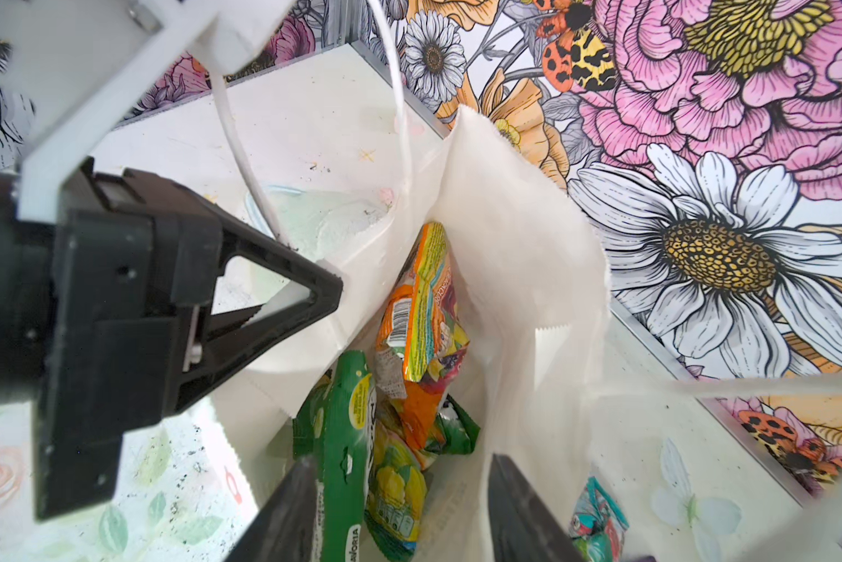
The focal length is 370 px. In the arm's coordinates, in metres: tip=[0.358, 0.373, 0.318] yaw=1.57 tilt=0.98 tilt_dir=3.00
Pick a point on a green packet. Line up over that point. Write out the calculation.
Green packet: at (341, 431)
Where the gripper would land: (350, 480)
Gap right in the picture ≈ -0.007 m
Gap up in the picture ≈ 0.025 m
Picture right, in the arm's axes = (cos(yaw), sin(yaw)) = (cos(1.57), sin(1.57)) = (0.001, 1.000)
Picture up, in the arm's axes = (-sin(yaw), cos(yaw)) = (-1.000, 0.001)
Move = gap right × picture right + gap up × picture up = -0.007 × (0.001, 1.000) + 0.025 × (-1.000, 0.001) = (-0.025, -0.007) m
Goal = tip + move = (0.358, 0.373) + (-0.025, -0.007) = (0.333, 0.366) m
Distance to move = √((-0.025)² + (-0.007)²) = 0.026 m
Lined up before moving (within 0.02 m)? 0.026 ≥ 0.02, so no
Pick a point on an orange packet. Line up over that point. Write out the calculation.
Orange packet: at (421, 304)
Where the gripper would land: (350, 480)
Gap right in the picture ≈ 0.043 m
Gap up in the picture ≈ 0.101 m
Picture right, in the arm's axes = (cos(yaw), sin(yaw)) = (cos(1.57), sin(1.57)) = (0.001, 1.000)
Picture up, in the arm's axes = (-sin(yaw), cos(yaw)) = (-1.000, 0.001)
Move = gap right × picture right + gap up × picture up = 0.043 × (0.001, 1.000) + 0.101 × (-1.000, 0.001) = (-0.101, 0.043) m
Goal = tip + move = (0.358, 0.373) + (-0.101, 0.043) = (0.257, 0.416) m
Distance to move = √((-0.101)² + 0.043²) = 0.110 m
Lined up before moving (within 0.02 m)? 0.110 ≥ 0.02, so no
